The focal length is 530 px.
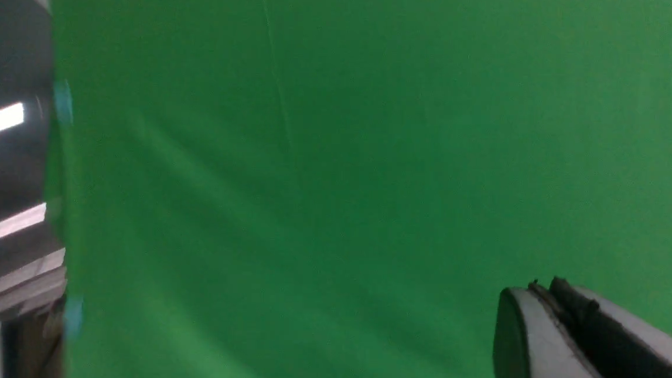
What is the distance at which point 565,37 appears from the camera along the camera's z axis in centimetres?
66.2

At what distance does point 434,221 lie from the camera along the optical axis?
26.46 inches

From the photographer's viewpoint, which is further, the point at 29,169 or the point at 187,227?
the point at 29,169

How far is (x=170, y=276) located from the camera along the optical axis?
659mm

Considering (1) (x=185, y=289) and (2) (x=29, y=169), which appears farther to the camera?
(2) (x=29, y=169)

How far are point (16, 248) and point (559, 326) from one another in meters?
2.61

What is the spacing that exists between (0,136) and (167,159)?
2.12 meters

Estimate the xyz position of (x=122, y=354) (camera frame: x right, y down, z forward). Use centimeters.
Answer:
(-25.7, 20.0, 64.4)

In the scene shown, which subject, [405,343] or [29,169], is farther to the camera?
[29,169]

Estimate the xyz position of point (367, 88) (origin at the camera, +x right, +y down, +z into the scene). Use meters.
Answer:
(0.039, -0.127, 0.669)

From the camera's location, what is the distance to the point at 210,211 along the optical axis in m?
0.67

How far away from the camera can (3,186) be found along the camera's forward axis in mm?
2347

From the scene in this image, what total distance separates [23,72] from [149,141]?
2.08 meters

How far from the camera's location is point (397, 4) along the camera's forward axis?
2.145 feet

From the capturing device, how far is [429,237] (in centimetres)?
67.2

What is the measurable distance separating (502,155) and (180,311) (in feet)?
1.47

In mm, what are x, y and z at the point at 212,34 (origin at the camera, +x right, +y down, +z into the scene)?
(-153, -192, 661)

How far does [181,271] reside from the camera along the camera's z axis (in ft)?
2.17

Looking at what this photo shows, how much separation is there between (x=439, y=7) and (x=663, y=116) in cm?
31.7

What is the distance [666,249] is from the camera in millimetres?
672

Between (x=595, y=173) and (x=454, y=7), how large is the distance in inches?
10.88
